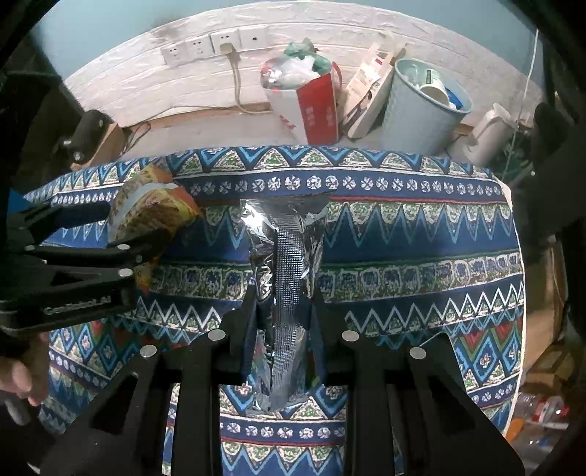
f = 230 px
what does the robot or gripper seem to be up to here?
it seems to be picking up or moving packets on a cloth-covered table.

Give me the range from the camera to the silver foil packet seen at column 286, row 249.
9 centimetres

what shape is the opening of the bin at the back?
round

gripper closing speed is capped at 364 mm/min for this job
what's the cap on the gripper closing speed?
the gripper closing speed is capped at 364 mm/min.

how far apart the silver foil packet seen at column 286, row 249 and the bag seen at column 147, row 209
11 centimetres

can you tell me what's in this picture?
a black gripper reaches over a patterned blue cloth with a shiny silver packet and an orange-brown bag on it, with a bin and a full red and white box behind.

